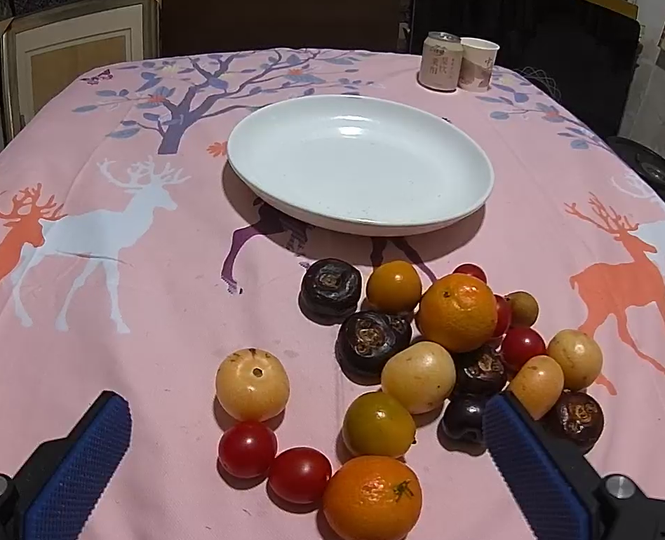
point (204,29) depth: 1.263 m
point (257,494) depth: 0.197 m
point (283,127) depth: 0.457 m
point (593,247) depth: 0.372 m
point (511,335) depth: 0.264 m
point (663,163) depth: 1.315 m
